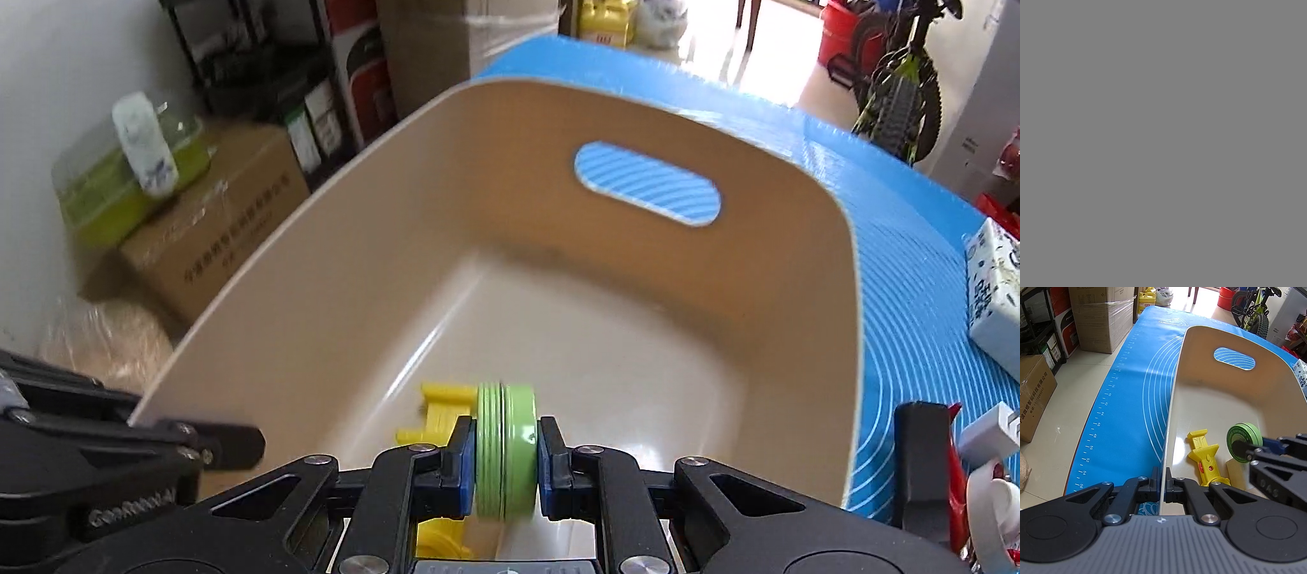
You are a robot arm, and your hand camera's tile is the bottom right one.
the beige plastic bin at (1206, 402) depth beyond the yellow plastic toy at (1204, 455): 0.07 m
estimated depth of the bicycle at (1254, 311): 0.70 m
measured depth of the surface at (1079, 434): 0.69 m
shallower of the green tin at (1243, 439) and the blue mat at (1126, 410): the green tin
